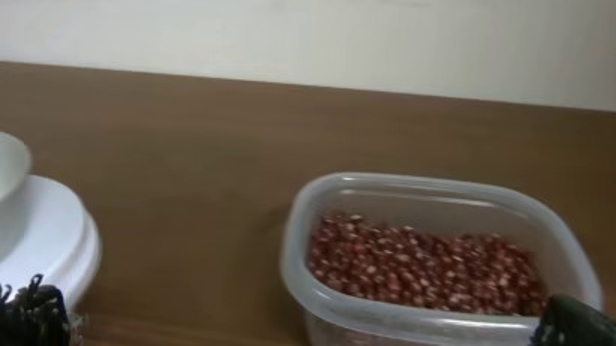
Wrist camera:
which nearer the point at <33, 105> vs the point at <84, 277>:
The point at <84, 277>.
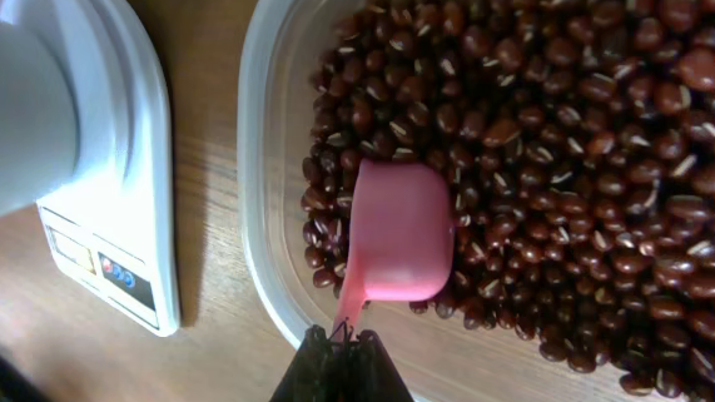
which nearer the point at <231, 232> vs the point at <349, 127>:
The point at <349, 127>.
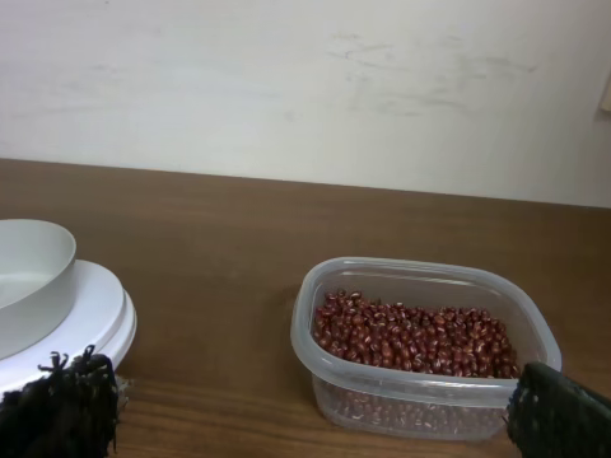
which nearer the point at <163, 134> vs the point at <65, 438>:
The point at <65, 438>.
